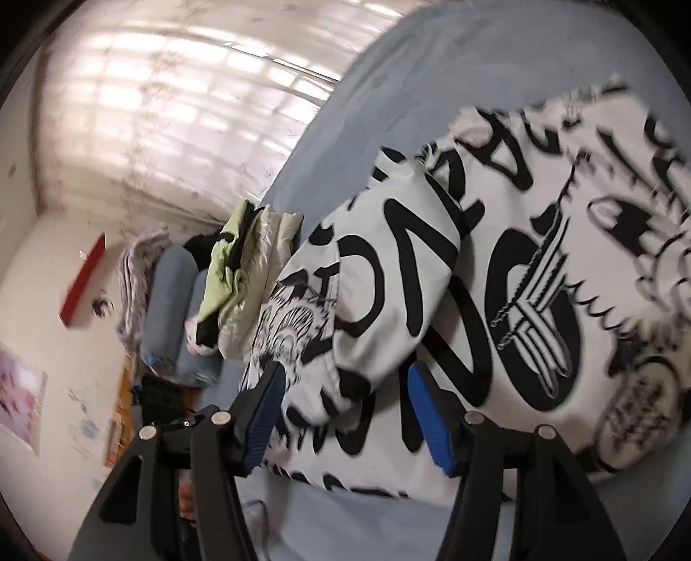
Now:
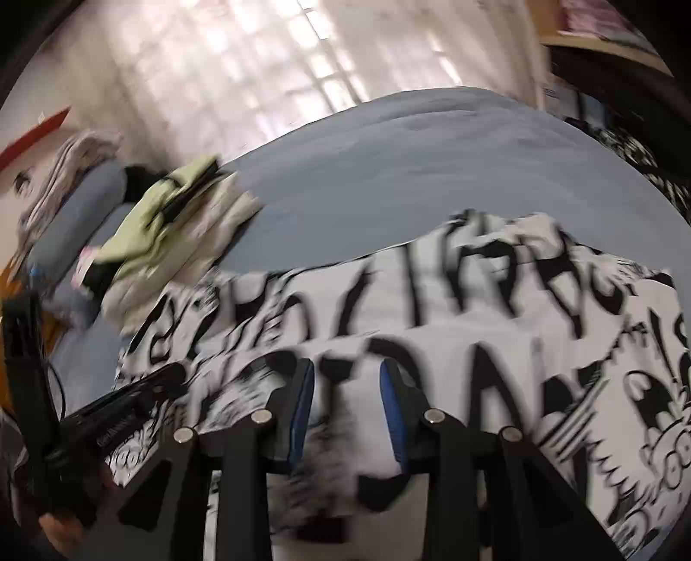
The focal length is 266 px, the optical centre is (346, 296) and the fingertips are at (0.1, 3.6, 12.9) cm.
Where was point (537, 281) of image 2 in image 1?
[478, 167]
